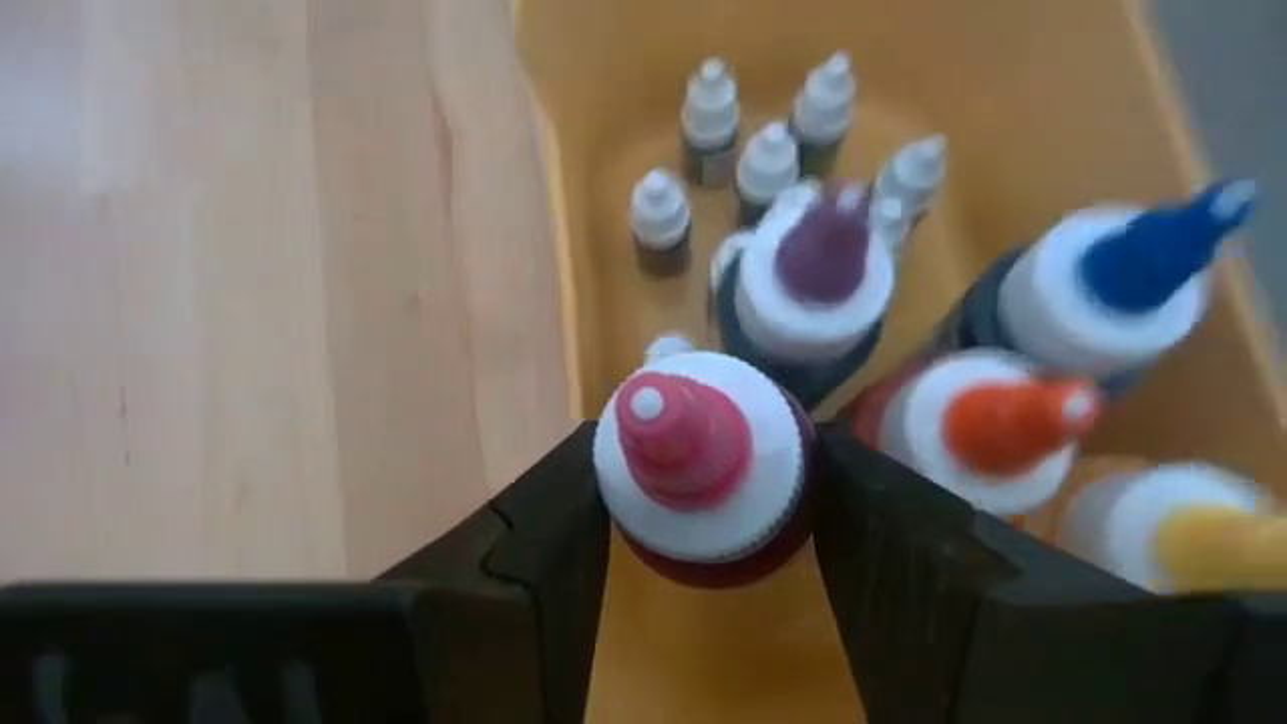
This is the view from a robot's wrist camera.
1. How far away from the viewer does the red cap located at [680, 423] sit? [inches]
Approx. 2.9 inches
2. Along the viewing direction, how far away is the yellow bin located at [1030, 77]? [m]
Approx. 0.171 meters
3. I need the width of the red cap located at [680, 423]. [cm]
Approx. 1.7 centimeters
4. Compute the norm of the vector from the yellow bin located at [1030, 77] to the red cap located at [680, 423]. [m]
Approx. 0.160 meters
